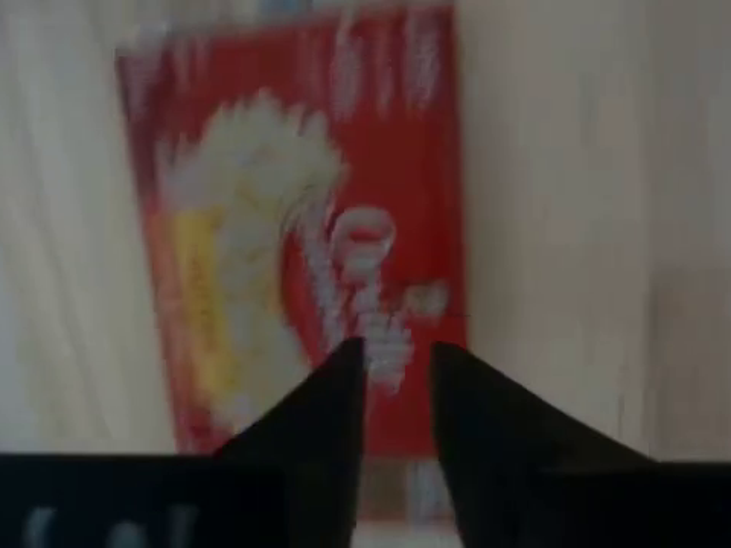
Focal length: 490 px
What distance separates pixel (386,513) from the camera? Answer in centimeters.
The estimated depth of pixel (386,513) from the camera is 16.9 centimeters.
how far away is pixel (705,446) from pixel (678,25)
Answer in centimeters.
As the crow flies, pixel (678,25) to pixel (705,446) is 11.9 centimeters.
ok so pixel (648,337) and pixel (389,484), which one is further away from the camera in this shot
Of the two, pixel (648,337) and pixel (389,484), the farther is pixel (389,484).
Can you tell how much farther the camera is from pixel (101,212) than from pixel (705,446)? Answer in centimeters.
With pixel (705,446) set to zero depth, pixel (101,212) sits at 2.5 centimeters.
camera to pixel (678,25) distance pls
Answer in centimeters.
Pixel (678,25) has a depth from the camera of 12.7 centimeters.
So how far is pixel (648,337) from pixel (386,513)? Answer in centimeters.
Pixel (648,337) and pixel (386,513) are 10.2 centimeters apart.
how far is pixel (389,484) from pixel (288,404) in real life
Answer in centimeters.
The vector from pixel (288,404) to pixel (389,484) has a length of 10.8 centimeters.
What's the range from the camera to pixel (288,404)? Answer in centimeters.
Measured from the camera, pixel (288,404) is 7.2 centimeters away.
